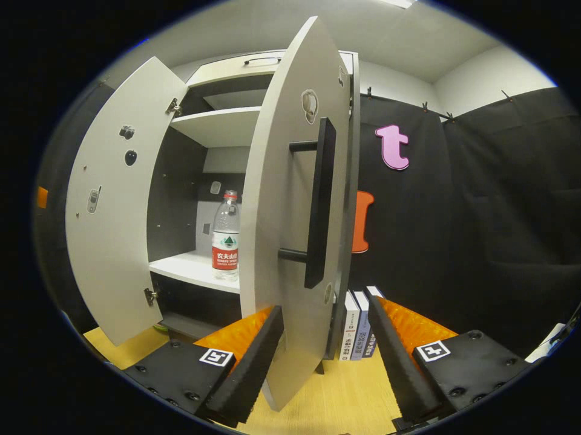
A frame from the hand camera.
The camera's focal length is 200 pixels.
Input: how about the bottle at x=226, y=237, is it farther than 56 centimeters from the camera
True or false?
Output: false
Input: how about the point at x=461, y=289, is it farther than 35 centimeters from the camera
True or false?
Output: true
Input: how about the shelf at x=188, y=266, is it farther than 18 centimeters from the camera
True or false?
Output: true
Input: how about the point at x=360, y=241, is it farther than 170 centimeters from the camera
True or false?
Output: false
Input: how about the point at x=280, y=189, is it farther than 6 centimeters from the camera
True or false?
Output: true
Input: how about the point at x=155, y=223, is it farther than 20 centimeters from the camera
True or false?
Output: true
